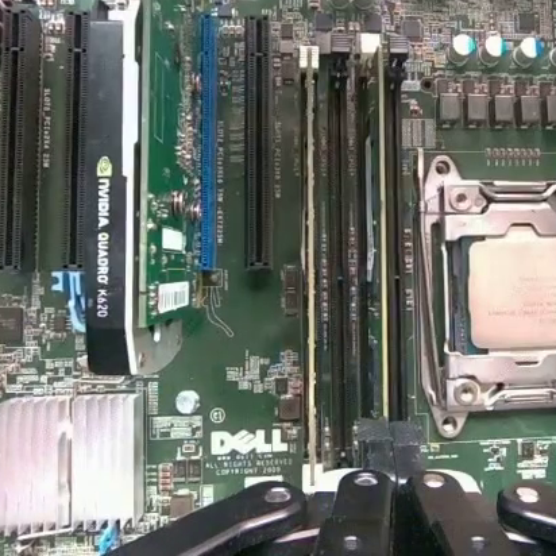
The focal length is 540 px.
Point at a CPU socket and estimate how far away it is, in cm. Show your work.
Location: (524, 293)
Opposite edges: (514, 182), (524, 408)
Size in the image = sqrt((524 - 514)**2 + (408 - 182)**2) = 226 px
Real size ~ 8.3 cm
Depth = focal length * real size / size in the image = 540 * 8.3 / 226 = 19.8 cm
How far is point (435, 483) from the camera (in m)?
0.113
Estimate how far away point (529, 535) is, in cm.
9.8
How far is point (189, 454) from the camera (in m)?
0.185
